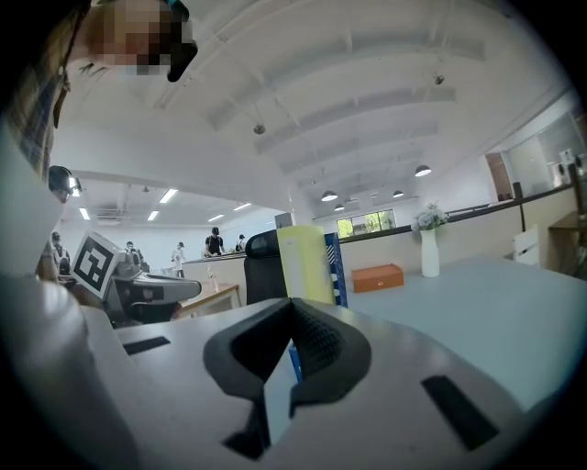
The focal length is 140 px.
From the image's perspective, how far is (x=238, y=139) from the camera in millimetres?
2746

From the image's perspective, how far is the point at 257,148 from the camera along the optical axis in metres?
3.264

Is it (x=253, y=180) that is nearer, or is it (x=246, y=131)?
(x=246, y=131)

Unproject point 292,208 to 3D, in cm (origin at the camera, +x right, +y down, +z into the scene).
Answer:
(-7.9, -85.9, 516.5)

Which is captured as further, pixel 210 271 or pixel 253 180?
pixel 253 180

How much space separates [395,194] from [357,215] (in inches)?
74.88

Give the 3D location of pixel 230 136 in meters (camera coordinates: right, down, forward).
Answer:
(-1.403, -2.107, 2.551)

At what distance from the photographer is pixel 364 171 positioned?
14.576 feet

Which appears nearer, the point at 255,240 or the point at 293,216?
the point at 255,240

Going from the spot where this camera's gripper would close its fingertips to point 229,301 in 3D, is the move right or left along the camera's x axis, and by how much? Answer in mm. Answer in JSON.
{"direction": "left", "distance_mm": 574}

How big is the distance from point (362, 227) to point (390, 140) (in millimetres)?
3543

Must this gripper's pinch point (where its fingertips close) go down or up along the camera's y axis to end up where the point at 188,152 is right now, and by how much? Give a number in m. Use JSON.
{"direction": "up", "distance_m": 1.375}

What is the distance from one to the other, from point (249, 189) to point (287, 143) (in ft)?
5.249

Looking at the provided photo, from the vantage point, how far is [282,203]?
4591 mm

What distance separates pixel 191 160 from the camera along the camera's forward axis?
1873 mm

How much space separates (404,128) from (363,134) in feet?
3.978

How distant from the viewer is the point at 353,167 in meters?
4.367

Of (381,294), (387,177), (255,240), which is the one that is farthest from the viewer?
(387,177)

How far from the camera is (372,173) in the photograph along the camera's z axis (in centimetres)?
454.3

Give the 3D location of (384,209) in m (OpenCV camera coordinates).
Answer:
(3.849, -0.930, 5.249)

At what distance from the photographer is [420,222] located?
20.24 inches

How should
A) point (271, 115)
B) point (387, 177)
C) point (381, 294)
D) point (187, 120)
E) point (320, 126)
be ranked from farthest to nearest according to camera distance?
point (387, 177) > point (320, 126) > point (271, 115) > point (187, 120) > point (381, 294)

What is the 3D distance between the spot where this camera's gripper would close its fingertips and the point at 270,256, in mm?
833

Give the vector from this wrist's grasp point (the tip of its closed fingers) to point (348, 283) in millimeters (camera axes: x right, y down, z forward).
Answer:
(323, 250, 649)

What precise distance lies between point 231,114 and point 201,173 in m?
1.246

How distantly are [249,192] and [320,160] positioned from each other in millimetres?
2438

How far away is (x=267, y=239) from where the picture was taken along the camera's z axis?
0.902 m
